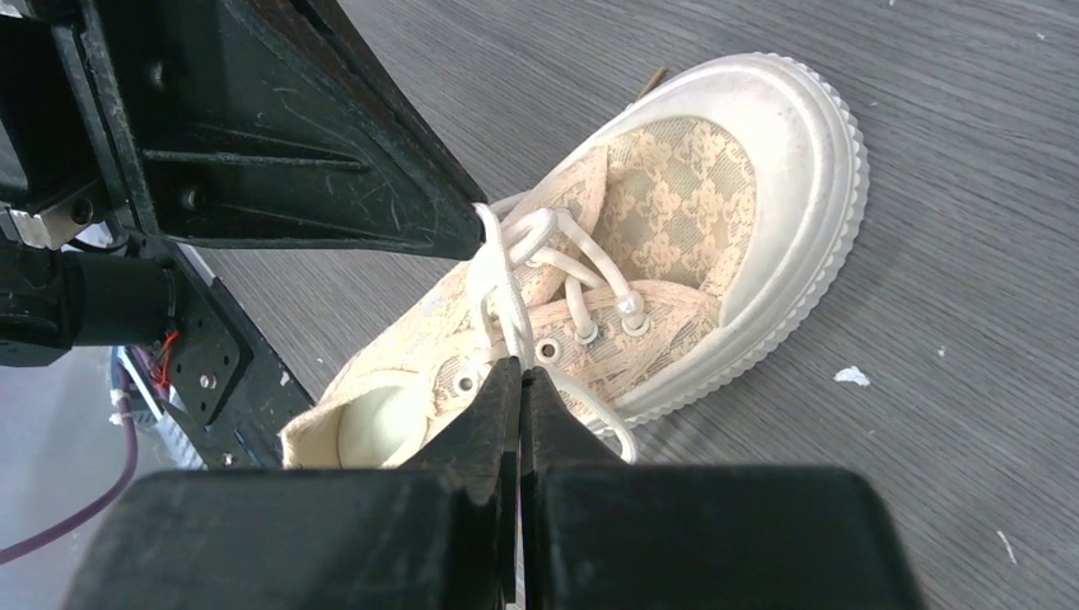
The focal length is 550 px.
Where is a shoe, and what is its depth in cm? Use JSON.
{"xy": [691, 219], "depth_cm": 18.4}
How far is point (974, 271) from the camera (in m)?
0.174
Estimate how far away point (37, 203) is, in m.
0.114
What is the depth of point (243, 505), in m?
0.033
